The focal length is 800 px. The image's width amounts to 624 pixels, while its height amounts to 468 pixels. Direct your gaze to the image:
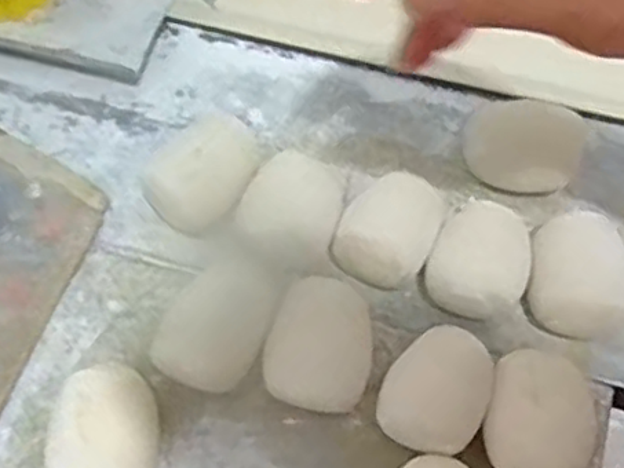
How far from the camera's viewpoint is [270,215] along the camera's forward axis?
0.424m

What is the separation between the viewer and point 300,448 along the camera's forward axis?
407 millimetres

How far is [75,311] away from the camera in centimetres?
44.3

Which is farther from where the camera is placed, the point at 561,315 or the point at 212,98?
the point at 212,98

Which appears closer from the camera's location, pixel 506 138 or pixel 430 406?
pixel 430 406

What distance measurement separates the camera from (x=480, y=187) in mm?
461

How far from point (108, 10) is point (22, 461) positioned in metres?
0.276

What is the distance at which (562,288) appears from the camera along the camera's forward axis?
41.7cm

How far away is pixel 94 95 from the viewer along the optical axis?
49.7cm

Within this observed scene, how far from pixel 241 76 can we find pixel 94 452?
9.53 inches

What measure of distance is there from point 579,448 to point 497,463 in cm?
3.9

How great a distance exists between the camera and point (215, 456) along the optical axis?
1.339ft

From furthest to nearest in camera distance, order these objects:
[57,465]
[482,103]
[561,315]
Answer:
[482,103]
[561,315]
[57,465]

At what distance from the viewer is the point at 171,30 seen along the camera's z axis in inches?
20.18

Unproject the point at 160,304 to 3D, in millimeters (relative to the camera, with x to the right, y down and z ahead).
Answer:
(-83, 39, 441)

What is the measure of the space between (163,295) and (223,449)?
0.092 m

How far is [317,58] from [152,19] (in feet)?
0.352

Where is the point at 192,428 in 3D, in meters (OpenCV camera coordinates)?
(-0.062, 0.100, 0.413)

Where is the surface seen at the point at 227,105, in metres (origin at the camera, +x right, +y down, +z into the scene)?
(-0.051, -0.079, 0.491)

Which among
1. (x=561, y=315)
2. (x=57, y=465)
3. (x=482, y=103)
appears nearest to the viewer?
(x=57, y=465)

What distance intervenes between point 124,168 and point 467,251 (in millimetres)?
205

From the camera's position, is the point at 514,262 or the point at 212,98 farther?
the point at 212,98

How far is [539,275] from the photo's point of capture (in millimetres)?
418
